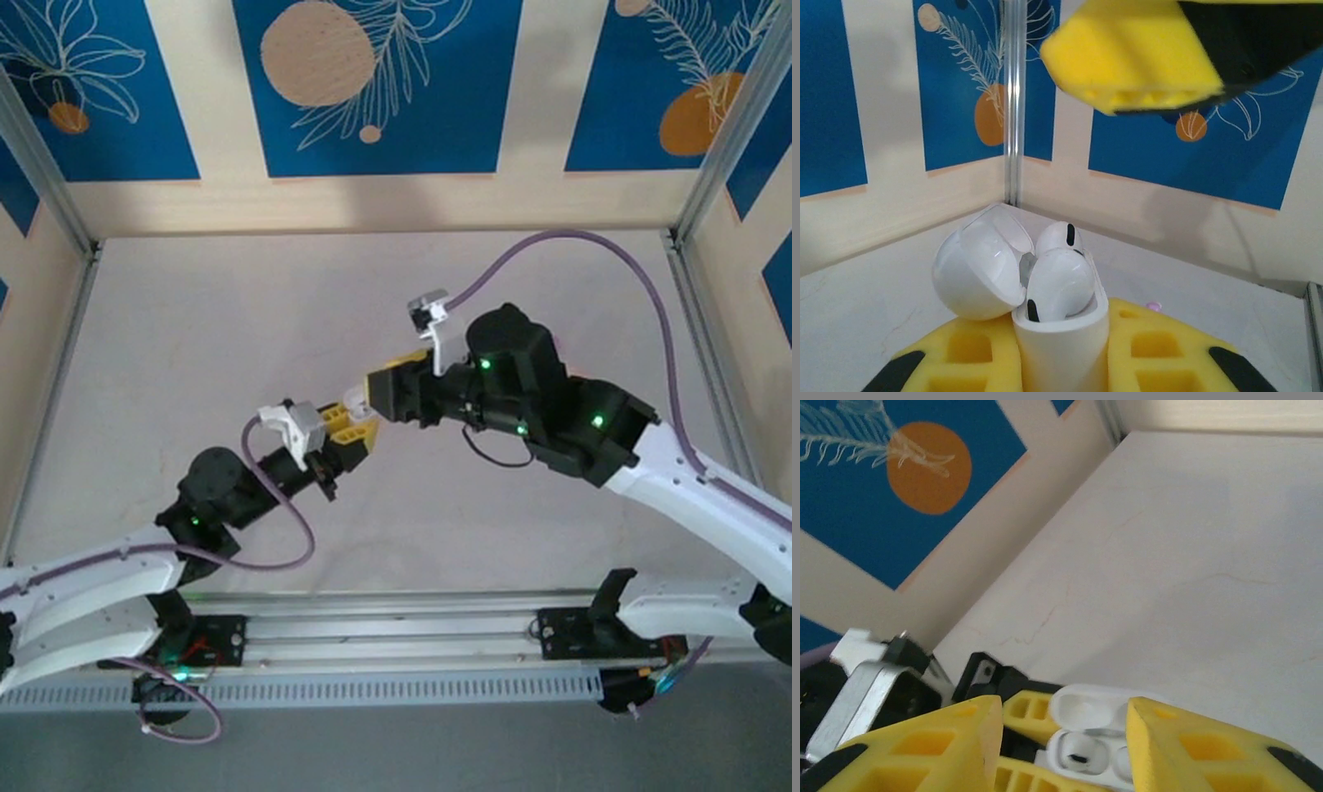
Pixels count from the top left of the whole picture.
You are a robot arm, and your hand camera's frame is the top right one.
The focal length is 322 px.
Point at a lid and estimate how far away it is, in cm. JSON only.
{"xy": [977, 274], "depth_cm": 6.1}
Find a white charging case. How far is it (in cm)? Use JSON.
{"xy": [1058, 335], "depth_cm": 6.1}
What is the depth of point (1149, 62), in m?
0.106
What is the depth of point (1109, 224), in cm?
82.2
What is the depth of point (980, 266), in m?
0.063
